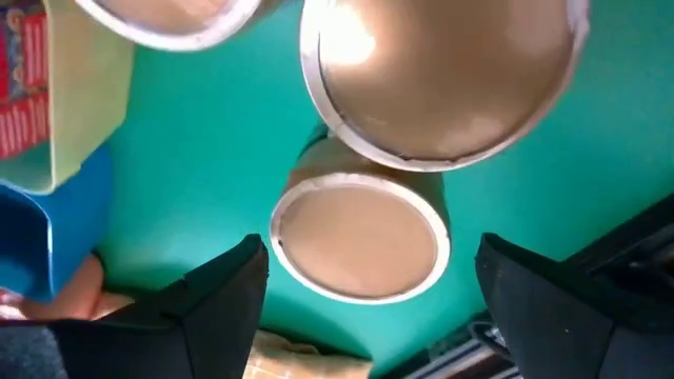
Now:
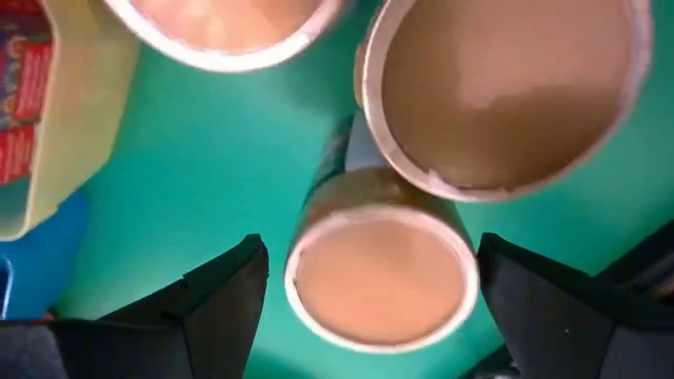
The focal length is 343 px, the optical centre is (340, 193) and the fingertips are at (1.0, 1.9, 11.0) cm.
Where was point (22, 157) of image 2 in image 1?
[45, 118]
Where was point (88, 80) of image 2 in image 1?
[89, 46]
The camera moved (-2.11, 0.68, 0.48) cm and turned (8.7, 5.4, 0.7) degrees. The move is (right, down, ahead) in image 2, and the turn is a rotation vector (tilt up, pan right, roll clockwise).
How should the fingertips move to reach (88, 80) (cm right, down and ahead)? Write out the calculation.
In image 1: (89, 46)
Lens distortion: small
Corrected for the turn = (89, 46) rotated by (-8.7, -5.4, -0.7) degrees = (49, 99)
Parallax in x = 49 - 88 = -39 px
Pixels from centre = 49 - 340 = -291 px
Depth = (focal length × move right - pixels from centre × move ahead) / parallax = (343 × (-2.11) - (-291) × 0.48) / (-39) = (-723.73 - (-139.68)) / (-39) = -584.05 / (-39) = 15.0 cm
Right of the camera = (x - centre x) × depth / focal length = (88 - 340) × 15.0 / 343 = -11.0 cm
Down from the camera = (y - centre y) × depth / focal length = (80 - 193) × 15.0 / 343 = -4.9 cm
From the fingertips = (right, down, depth) - fingertips = (-11.0, -4.9, 15.0) - (1.0, 1.9, 11.0) = (-12.0, -6.8, 4.0) cm
If I closed now, would that point be between the fingertips? no
